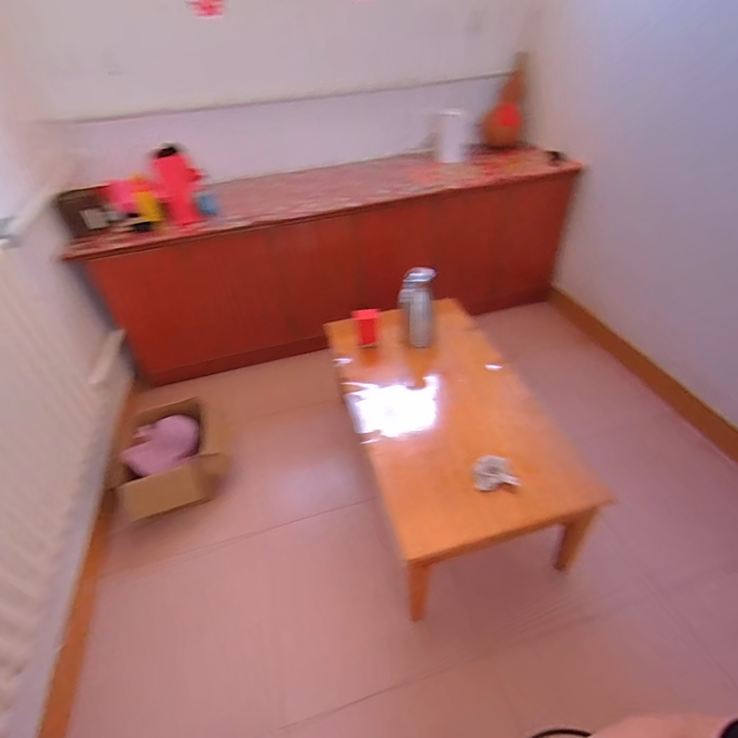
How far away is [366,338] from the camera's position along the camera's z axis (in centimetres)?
173.1

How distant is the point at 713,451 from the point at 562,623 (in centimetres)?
118.7

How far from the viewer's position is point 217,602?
1.397 m

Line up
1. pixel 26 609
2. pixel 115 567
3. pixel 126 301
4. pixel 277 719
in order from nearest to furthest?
pixel 26 609 < pixel 277 719 < pixel 115 567 < pixel 126 301

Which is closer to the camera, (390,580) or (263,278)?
(390,580)

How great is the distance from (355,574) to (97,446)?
105.7cm

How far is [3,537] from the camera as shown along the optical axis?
1030 mm

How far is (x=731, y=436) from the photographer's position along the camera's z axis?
176.5 cm

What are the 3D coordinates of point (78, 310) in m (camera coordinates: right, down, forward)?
(-1.258, -0.252, 1.824)

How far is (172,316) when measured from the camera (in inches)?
82.92

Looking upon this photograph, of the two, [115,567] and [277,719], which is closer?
[277,719]

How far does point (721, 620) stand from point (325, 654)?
1.194 metres

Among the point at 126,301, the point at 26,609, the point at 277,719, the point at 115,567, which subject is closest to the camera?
the point at 26,609

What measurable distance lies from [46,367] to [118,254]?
2.519 ft

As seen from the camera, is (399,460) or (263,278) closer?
(399,460)

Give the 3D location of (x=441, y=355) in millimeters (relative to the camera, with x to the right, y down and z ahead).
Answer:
(291, -52, 1682)

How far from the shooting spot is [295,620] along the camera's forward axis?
1.305 meters

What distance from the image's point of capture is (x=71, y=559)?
1265mm

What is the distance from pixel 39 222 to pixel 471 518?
1.951 metres

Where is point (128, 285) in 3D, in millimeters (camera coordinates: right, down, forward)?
(-1134, -395, 1988)

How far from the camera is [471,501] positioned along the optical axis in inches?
46.23

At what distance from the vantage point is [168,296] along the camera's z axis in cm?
205.4

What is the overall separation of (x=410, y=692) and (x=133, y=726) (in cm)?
77.3
